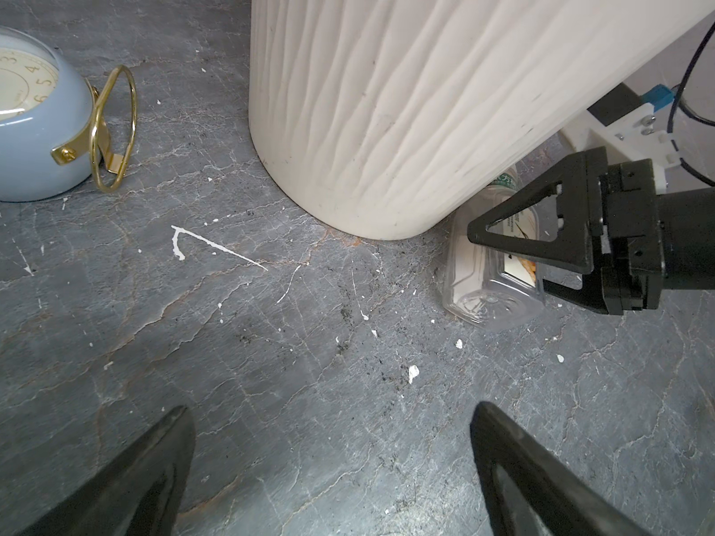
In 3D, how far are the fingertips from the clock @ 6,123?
20.1 centimetres, roughly.

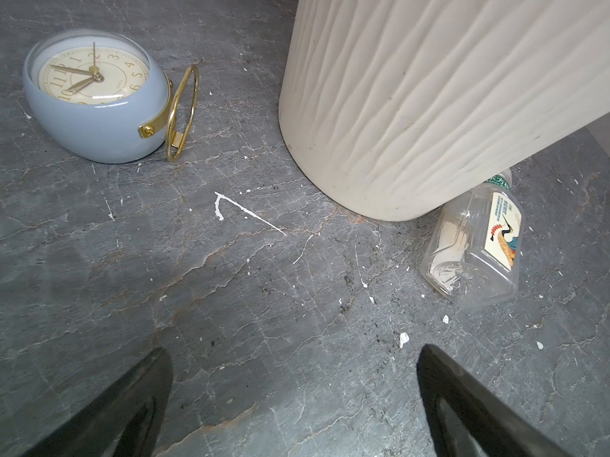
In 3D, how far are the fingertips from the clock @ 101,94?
20.3 centimetres, roughly.

